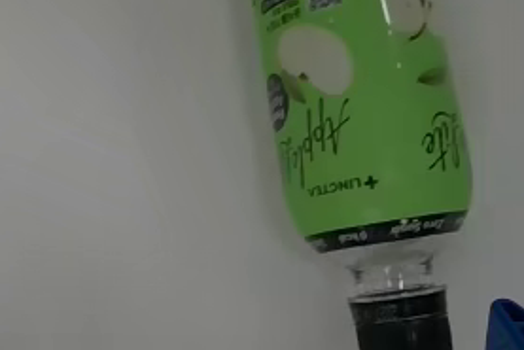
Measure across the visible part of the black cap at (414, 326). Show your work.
Physical size ≈ 2.9 cm
Edges: (357, 336), (449, 321)
Size in pixels = √((449 − 357)² + (336 − 321)²) = 93 px
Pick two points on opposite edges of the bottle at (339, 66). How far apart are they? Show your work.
Physical size ≈ 5.9 cm
Edges: (267, 81), (443, 47)
Size in pixels = √((443 − 267)² + (81 − 47)²) = 179 px
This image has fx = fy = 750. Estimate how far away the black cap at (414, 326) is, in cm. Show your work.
Depth = focal length × physical size / size in pixels = 750 × 2.9 / 93 = 23.4 cm
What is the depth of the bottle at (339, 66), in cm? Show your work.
Depth = focal length × physical size / size in pixels = 750 × 5.9 / 179 = 24.7 cm
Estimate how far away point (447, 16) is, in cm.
28.7
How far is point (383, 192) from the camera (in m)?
0.225
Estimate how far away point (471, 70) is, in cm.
28.0
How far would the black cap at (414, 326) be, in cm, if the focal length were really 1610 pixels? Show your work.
Depth = focal length × physical size / size in pixels = 1610 × 2.9 / 93 = 50.2 cm
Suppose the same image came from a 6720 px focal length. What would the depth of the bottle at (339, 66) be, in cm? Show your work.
Depth = focal length × physical size / size in pixels = 6720 × 5.9 / 179 = 221.5 cm
